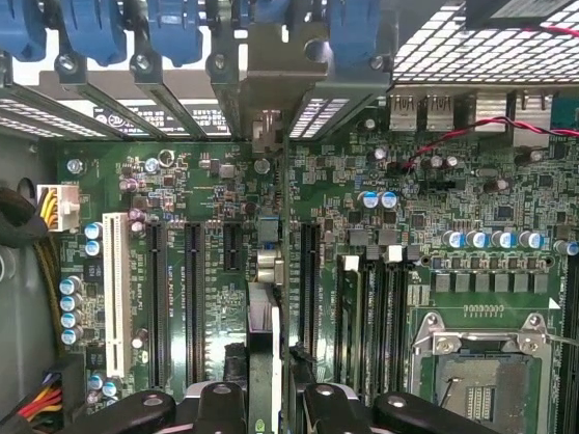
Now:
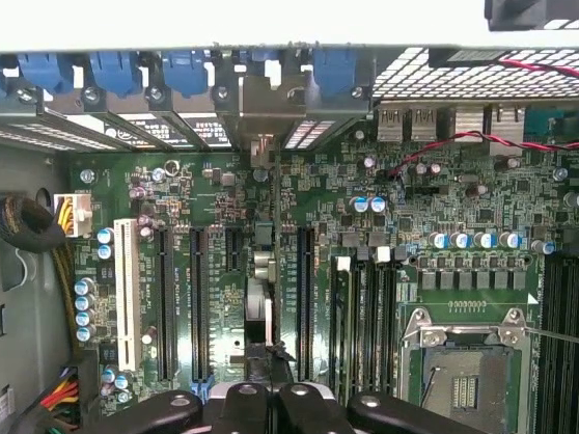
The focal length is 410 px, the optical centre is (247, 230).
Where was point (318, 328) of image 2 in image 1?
[322, 333]
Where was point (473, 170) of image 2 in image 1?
[492, 164]
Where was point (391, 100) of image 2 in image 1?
[407, 84]
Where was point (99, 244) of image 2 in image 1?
[86, 240]
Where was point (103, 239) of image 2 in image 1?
[91, 234]
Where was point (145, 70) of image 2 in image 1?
[130, 34]
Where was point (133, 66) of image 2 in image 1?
[114, 27]
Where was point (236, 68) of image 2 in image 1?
[235, 33]
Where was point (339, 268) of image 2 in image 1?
[347, 268]
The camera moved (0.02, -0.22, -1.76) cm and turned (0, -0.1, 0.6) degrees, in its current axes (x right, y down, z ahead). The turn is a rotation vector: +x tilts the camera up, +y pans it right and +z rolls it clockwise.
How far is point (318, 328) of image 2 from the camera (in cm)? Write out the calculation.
In image 1: (322, 333)
Lens distortion: small
With the camera's turn undone = (322, 333) rotated by (0, 0.1, -0.6) degrees = (324, 332)
Shift in x = 324 - 318 = 6 px, too small to triangulate
Depth ~ 24.0 cm
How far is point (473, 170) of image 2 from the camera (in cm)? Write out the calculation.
In image 1: (492, 164)
Lens distortion: small
With the camera's turn undone = (492, 164) rotated by (0, 0.1, -0.6) degrees = (492, 161)
Shift in x = 492 - 473 = 19 px
Pixels from centre = 492 - 247 = 245 px
Depth = (focal length * move right - pixels from centre * move ahead) / shift = (410 * 0.02 - 245 * (-1.76)) / 19 = (8.2 - (-431.2)) / 19 = 439.4 / 19 = 23.1 cm
